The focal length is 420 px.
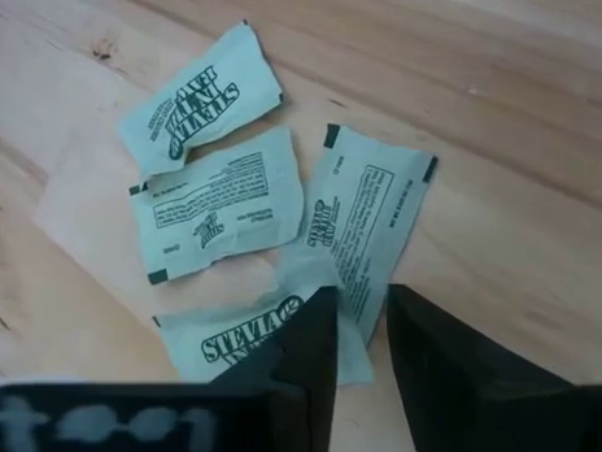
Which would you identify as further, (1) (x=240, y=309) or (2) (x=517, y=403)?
(1) (x=240, y=309)

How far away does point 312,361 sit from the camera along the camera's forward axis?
66 millimetres

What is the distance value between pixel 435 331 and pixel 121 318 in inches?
4.70

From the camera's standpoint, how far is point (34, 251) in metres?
0.179

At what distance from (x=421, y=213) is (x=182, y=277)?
82mm

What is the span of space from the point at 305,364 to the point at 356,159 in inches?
2.71

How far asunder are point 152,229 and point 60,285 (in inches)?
2.14

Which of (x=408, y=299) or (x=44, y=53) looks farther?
(x=44, y=53)

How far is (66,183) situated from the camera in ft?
0.570

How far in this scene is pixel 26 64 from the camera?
19.4cm

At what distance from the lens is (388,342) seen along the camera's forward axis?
0.329 feet

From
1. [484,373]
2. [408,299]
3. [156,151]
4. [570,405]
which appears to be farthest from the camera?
[156,151]

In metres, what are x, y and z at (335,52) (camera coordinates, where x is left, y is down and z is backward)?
(-0.010, -0.051, -0.125)

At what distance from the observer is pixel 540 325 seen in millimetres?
94

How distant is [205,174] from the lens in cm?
13.9

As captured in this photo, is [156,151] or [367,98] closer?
[367,98]

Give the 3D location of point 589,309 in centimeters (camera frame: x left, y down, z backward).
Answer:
(-6.5, 1.9, -9.0)

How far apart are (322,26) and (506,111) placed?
6.1 cm

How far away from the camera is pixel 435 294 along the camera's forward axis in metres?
0.106

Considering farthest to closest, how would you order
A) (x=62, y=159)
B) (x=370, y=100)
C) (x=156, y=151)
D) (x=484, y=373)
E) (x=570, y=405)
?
(x=62, y=159) > (x=156, y=151) > (x=370, y=100) > (x=484, y=373) > (x=570, y=405)

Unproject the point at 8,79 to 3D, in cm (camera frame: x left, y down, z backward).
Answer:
(13.3, -6.6, -19.9)

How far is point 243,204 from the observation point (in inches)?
5.17
